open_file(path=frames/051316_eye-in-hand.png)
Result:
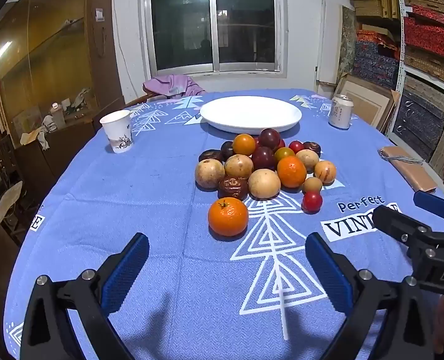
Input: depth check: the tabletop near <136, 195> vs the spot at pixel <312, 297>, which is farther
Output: Of the tabletop near <136, 195> and the spot at pixel <312, 297>, the one with the larger depth is the tabletop near <136, 195>.
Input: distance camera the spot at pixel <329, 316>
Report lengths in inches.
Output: The spot at pixel <329, 316> is at a depth of 4.9 in.
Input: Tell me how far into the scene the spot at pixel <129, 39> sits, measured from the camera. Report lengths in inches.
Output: The camera sees the spot at pixel <129, 39> at a depth of 42.2 in.
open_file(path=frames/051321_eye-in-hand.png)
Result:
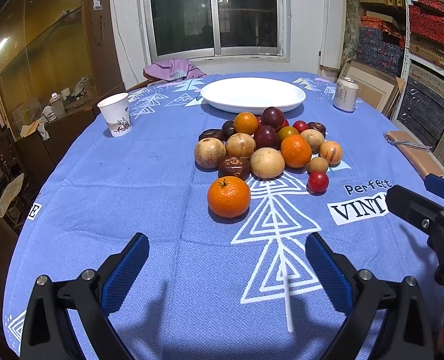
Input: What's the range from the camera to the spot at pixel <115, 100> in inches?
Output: The image puts the spot at pixel <115, 100> at a depth of 14.3 in.
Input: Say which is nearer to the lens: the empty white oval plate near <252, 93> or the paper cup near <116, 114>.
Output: Weighing the empty white oval plate near <252, 93> against the paper cup near <116, 114> for camera distance, the nearer is the paper cup.
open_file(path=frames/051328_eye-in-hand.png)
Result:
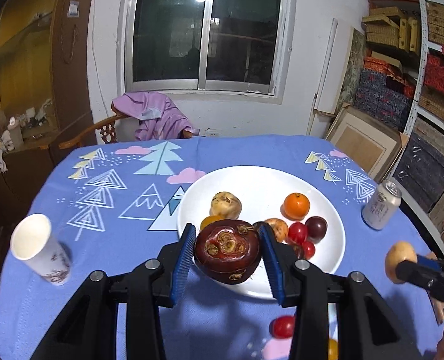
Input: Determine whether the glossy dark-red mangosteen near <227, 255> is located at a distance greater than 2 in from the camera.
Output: Yep.
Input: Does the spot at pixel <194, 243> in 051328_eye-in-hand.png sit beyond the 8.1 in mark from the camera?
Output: Nope.
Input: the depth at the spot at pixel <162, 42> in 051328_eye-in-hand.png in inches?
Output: The spot at pixel <162, 42> in 051328_eye-in-hand.png has a depth from the camera of 41.1 in.
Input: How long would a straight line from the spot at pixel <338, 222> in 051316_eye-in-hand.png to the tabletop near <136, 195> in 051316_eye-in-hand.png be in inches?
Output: The Euclidean distance from the spot at pixel <338, 222> in 051316_eye-in-hand.png to the tabletop near <136, 195> in 051316_eye-in-hand.png measures 11.7 in.
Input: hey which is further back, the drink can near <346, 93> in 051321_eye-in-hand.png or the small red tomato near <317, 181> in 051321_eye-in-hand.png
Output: Depth comparison of the drink can near <346, 93> in 051321_eye-in-hand.png and the small red tomato near <317, 181> in 051321_eye-in-hand.png: the farther is the drink can.
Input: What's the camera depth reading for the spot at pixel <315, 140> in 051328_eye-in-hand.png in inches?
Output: Measured from the camera, the spot at pixel <315, 140> in 051328_eye-in-hand.png is 22.9 in away.
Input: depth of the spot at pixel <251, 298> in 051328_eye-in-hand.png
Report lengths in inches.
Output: The spot at pixel <251, 298> in 051328_eye-in-hand.png appears at a camera distance of 7.8 in.
